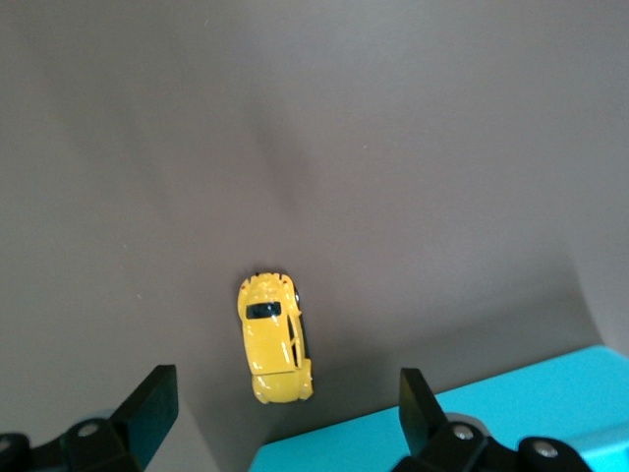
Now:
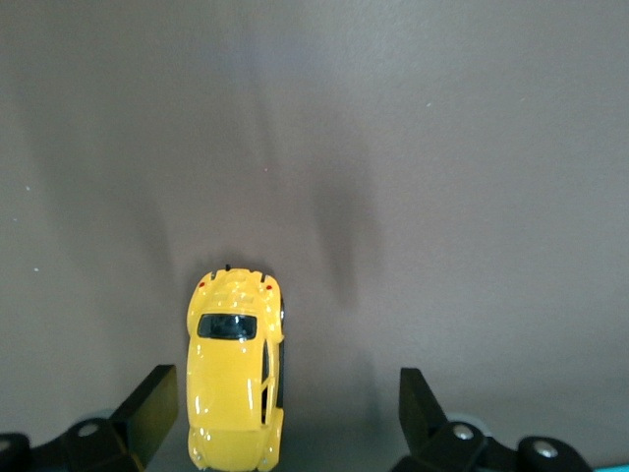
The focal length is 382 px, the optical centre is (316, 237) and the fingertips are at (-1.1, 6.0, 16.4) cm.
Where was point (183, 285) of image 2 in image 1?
[231, 289]
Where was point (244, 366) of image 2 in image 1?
[278, 334]
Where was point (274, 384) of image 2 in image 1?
[299, 342]
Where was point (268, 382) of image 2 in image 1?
[295, 340]
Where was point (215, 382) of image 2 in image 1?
[262, 346]
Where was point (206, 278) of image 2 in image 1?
[245, 283]
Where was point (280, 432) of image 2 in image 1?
[310, 373]
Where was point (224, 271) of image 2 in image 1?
[255, 277]
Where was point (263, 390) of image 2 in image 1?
[292, 346]
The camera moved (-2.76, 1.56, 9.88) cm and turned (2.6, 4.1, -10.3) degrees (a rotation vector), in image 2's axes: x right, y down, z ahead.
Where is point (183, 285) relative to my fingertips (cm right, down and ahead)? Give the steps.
Match in image 1: (231, 289)
Lens distortion: small
Corrected for the turn = (231, 289) rotated by (-2.6, -4.1, 10.3) degrees = (191, 289)
Disparity in x = 191 - 183 = 8 px, too small to triangulate
Depth ≈ 19.7 cm
Right of the camera = (x - centre x) * depth / focal length = (183 - 316) * 19.7 / 382 = -6.9 cm
Down from the camera = (y - centre y) * depth / focal length = (285 - 237) * 19.7 / 382 = 2.5 cm
Offset = (right, down, depth) - fingertips = (-6.9, 2.5, 19.7) - (-1.1, 6.0, 16.4) = (-5.8, -3.5, 3.3) cm
Is that point where the fingertips would close? no
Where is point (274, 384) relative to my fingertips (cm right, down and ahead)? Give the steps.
Match in image 1: (299, 342)
Lens distortion: small, but there's too little parallax to triangulate reliably
Depth ≈ 18.0 cm
Right of the camera = (x - centre x) * depth / focal length = (274 - 316) * 18.0 / 382 = -2.0 cm
Down from the camera = (y - centre y) * depth / focal length = (384 - 237) * 18.0 / 382 = 6.9 cm
Offset = (right, down, depth) - fingertips = (-2.0, 6.9, 18.0) - (-1.1, 6.0, 16.4) = (-0.9, 0.9, 1.6) cm
Is that point where the fingertips would close? no
